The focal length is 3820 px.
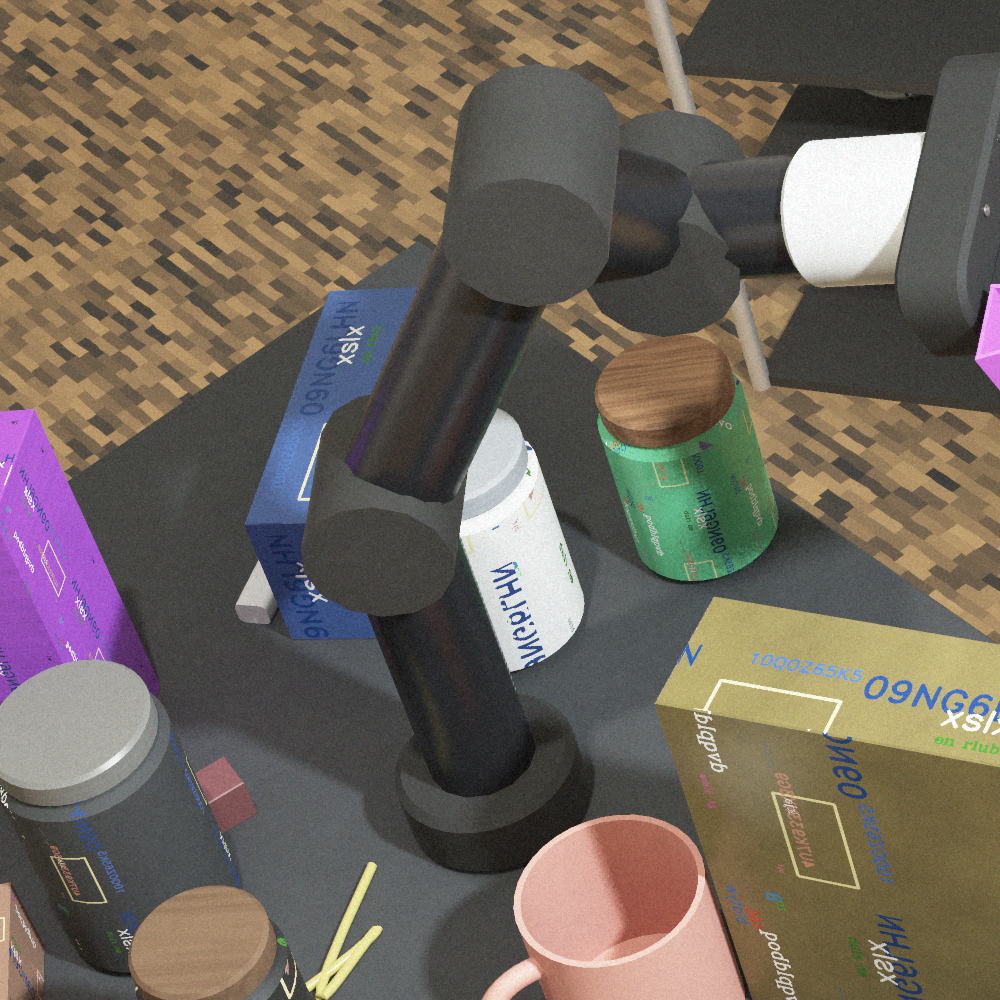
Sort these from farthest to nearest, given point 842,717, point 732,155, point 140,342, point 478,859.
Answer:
point 140,342 → point 478,859 → point 732,155 → point 842,717

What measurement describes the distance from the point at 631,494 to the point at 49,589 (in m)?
0.28

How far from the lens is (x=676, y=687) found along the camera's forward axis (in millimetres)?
1537

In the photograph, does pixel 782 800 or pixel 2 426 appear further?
pixel 2 426

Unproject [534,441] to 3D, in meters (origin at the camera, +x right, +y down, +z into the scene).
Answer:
(0.018, -0.030, 1.962)

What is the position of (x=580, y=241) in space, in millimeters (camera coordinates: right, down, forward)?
(31, -101, 1491)

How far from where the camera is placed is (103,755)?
1.68 meters

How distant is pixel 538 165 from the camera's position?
147.8 cm

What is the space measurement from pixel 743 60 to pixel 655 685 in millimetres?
1105

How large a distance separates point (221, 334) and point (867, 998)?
1756 mm

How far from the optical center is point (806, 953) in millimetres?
1618

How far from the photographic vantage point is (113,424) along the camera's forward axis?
3.25 metres

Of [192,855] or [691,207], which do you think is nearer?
[691,207]

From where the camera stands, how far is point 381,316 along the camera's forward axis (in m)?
1.93

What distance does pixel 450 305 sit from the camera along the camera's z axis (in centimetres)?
154.1

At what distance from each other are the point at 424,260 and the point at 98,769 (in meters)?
0.50

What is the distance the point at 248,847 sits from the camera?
5.928 ft
